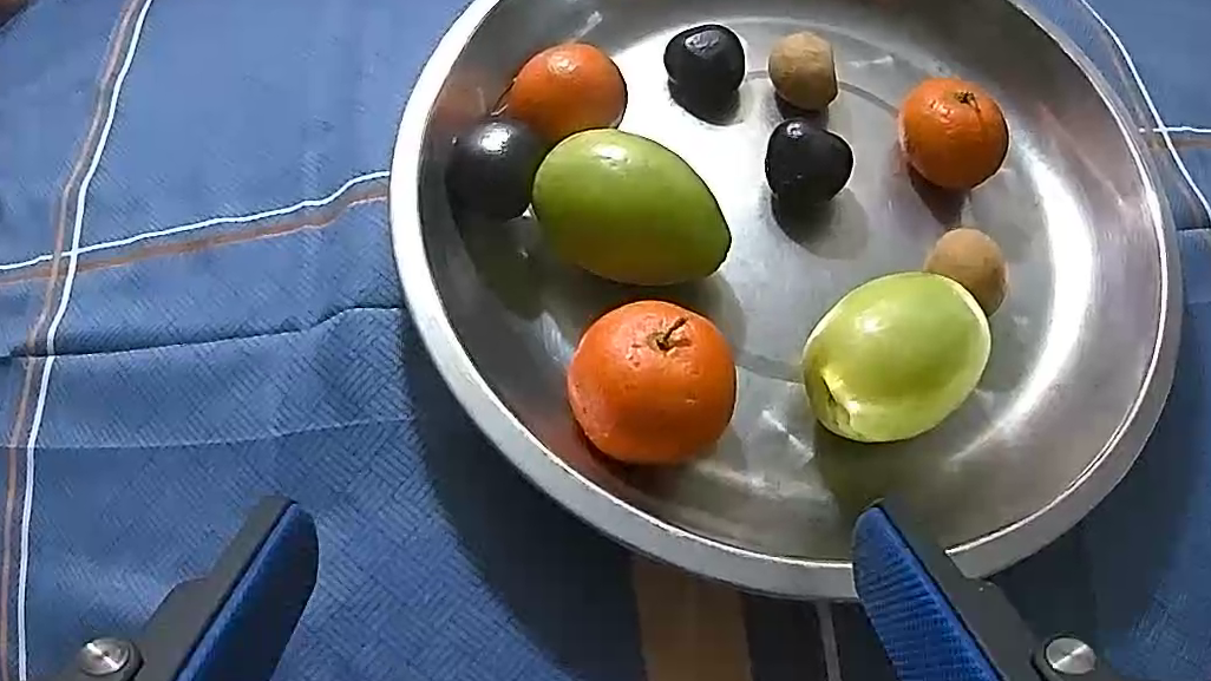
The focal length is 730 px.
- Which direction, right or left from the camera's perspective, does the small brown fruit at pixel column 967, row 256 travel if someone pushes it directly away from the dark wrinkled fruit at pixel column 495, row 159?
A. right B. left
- A.
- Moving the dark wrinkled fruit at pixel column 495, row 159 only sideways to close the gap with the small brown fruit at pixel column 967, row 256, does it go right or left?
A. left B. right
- B.
